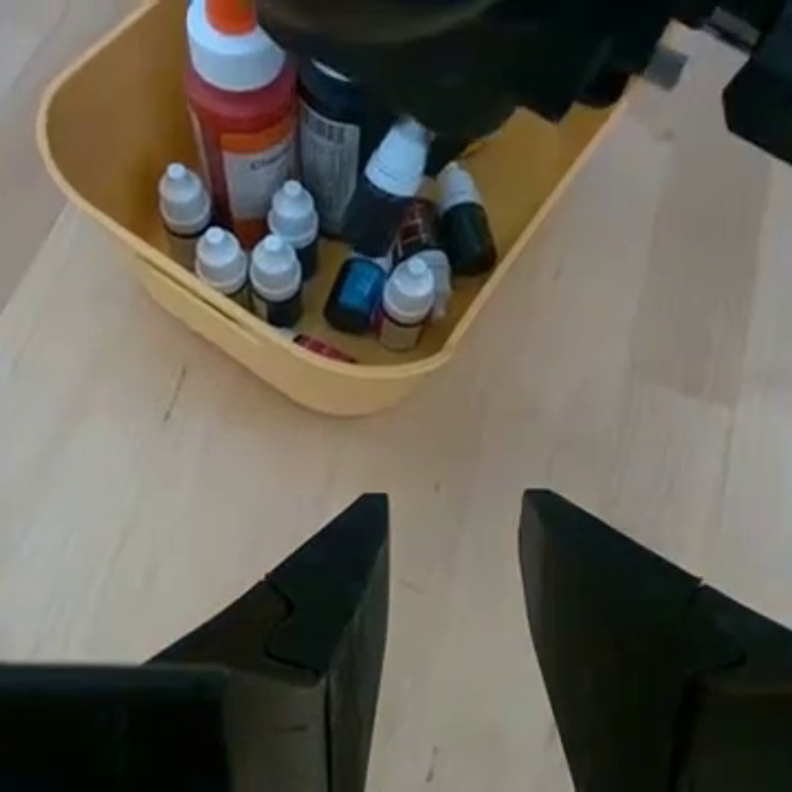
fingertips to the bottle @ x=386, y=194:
143mm
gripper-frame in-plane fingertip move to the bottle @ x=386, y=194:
5mm to the left and 40mm up
